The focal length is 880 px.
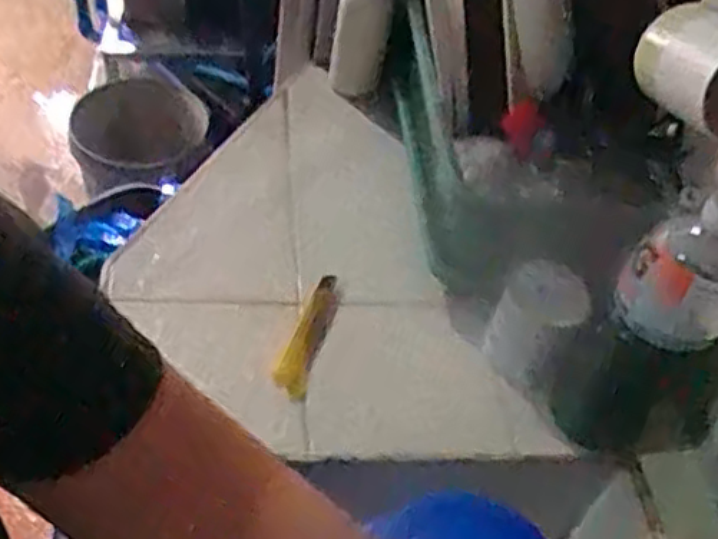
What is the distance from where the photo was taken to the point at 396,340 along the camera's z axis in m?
0.917

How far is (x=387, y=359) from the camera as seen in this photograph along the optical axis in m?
0.912

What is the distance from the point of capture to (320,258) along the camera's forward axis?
3.155 ft

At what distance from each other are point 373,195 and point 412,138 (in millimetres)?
80

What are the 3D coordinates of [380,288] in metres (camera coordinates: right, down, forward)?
(0.023, 0.021, 0.934)

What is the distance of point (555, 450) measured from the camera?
82.7 centimetres

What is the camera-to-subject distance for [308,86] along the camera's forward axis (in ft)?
3.645

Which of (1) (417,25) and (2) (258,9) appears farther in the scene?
(2) (258,9)

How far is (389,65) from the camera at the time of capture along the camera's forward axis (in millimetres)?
1037

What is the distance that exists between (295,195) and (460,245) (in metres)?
0.212

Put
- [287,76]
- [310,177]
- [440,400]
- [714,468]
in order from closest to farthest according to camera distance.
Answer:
[714,468], [440,400], [310,177], [287,76]

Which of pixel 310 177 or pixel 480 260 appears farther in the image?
pixel 310 177

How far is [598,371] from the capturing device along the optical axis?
840 mm

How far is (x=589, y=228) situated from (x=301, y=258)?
30.7 centimetres

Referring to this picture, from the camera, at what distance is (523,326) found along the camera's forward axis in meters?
0.869

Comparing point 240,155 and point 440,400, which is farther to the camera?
point 240,155

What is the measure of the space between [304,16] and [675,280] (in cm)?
64.7

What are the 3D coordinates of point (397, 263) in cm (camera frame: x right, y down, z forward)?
(4.1, -0.7, 93.2)

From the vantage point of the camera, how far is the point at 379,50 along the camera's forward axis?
104.7 cm

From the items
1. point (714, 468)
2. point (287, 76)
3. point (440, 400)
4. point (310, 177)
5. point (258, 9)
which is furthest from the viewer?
point (258, 9)

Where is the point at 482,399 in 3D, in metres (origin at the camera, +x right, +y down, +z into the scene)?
(0.121, 0.127, 0.870)

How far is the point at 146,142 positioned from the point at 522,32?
1.262 m

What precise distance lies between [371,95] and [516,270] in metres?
0.335
